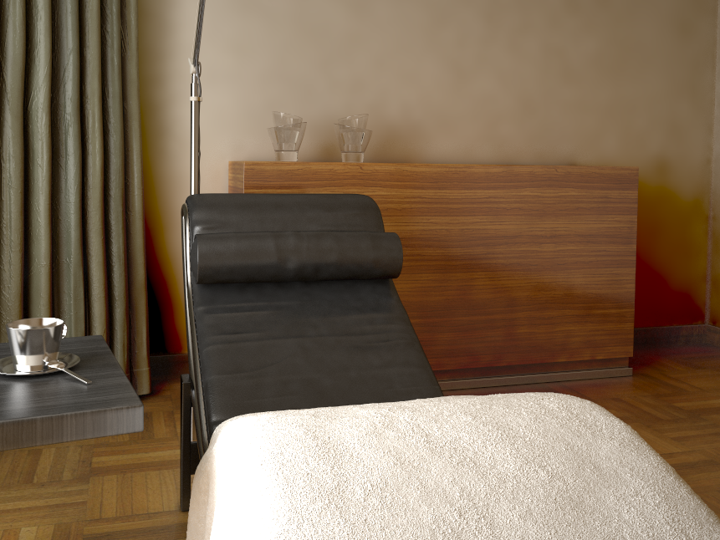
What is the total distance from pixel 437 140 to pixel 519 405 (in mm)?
2246

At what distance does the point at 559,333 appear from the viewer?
123 inches

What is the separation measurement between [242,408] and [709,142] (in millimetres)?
3068

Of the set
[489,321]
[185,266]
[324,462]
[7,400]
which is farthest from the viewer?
[489,321]

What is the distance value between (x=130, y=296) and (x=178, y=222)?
41 centimetres

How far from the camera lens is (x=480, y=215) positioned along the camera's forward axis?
2929 millimetres

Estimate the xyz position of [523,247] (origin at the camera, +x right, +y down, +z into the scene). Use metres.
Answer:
(0.66, -0.09, 3.01)

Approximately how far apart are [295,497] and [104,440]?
1666 mm

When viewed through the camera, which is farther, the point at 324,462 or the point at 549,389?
the point at 549,389

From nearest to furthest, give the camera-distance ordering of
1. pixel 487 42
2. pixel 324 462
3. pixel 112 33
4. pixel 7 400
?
pixel 324 462 < pixel 7 400 < pixel 112 33 < pixel 487 42

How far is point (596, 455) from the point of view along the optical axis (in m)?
1.08

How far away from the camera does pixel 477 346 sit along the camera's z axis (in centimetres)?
300

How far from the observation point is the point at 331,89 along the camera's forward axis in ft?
10.2

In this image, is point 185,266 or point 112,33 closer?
point 185,266

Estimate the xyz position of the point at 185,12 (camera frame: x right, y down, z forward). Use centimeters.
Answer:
(-71, -104, 289)

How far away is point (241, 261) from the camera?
6.21ft

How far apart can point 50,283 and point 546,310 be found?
190 centimetres

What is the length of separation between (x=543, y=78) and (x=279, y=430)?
278 centimetres

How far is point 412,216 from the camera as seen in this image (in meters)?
2.84

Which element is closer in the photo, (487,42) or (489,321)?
(489,321)

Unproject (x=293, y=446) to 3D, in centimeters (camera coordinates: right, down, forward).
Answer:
(-9, 24, 102)

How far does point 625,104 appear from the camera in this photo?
3.57m

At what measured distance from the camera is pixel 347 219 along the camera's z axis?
2145 mm
